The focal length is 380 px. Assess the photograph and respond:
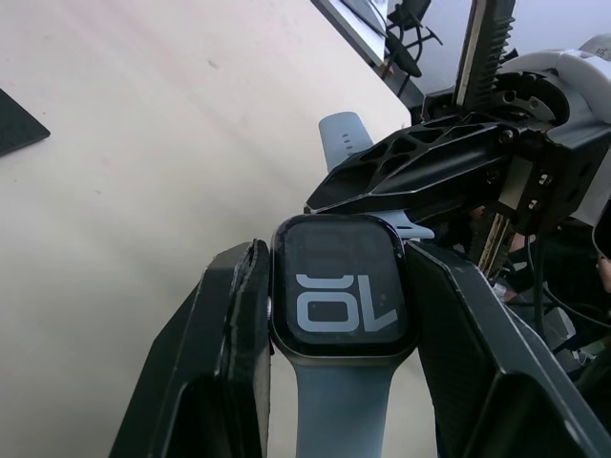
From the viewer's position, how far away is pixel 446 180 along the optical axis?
0.369ft

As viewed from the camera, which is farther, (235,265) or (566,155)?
(566,155)

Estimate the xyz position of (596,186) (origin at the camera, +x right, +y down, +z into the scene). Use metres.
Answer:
(0.108, -0.015, 0.134)

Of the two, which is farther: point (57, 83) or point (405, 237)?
point (57, 83)

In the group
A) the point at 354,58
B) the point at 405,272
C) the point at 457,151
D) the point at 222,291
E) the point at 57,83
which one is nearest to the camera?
the point at 222,291

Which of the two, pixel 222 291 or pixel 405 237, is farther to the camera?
pixel 405 237

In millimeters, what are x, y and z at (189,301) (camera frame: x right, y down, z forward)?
(-21, 14, 71)

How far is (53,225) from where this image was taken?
139 millimetres

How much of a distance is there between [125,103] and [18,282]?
0.111m

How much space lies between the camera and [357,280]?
3.48 inches

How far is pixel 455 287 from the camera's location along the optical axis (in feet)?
0.229

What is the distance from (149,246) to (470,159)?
0.130 m

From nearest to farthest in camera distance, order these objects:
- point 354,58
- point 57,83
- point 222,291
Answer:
point 222,291 → point 57,83 → point 354,58

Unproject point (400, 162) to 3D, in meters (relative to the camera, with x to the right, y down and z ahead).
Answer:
(0.029, -0.019, 0.109)

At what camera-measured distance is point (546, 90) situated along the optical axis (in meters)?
0.134

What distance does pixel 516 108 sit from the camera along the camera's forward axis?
14.3cm

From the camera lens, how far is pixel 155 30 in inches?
9.71

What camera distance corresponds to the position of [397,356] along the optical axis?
0.079 metres

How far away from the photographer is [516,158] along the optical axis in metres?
0.126

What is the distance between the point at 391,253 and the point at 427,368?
28mm

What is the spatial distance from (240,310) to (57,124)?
0.145 metres

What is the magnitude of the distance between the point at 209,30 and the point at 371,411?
307 mm

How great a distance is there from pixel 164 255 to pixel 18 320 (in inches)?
2.28
